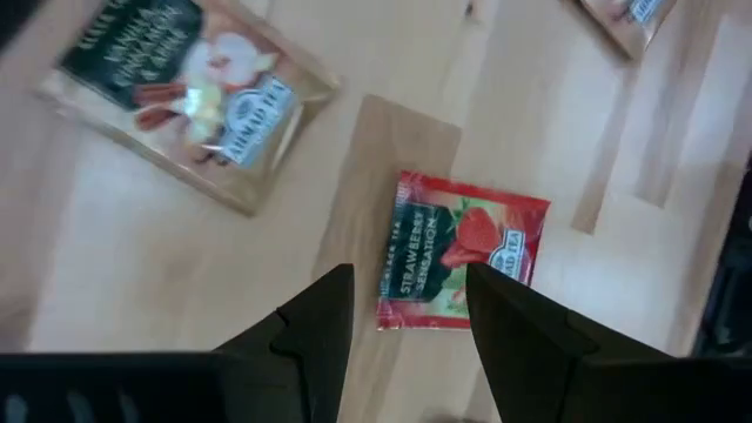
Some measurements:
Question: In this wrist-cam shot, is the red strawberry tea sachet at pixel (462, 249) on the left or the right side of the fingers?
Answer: To center on the red strawberry tea sachet at pixel (462, 249), the arm must translate right.

